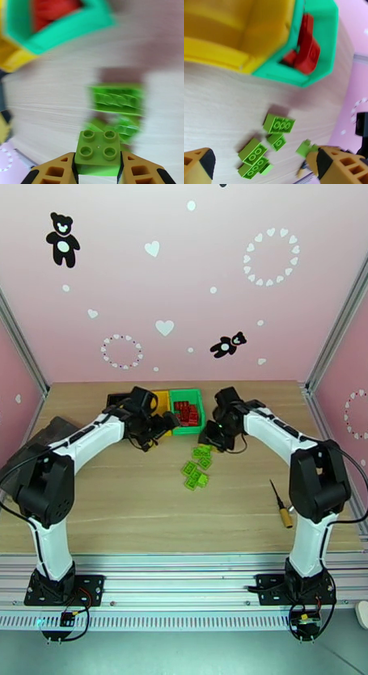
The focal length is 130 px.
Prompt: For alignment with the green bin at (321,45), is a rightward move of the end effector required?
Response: Yes.

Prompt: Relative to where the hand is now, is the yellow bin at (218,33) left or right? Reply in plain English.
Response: To grasp the yellow bin at (218,33), the jaws have to slide left.

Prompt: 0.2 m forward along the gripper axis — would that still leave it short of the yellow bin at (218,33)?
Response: No.

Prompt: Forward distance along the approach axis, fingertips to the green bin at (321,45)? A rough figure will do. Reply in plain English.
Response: For the fingertips to be even with the green bin at (321,45), the arm must advance 0.16 m.

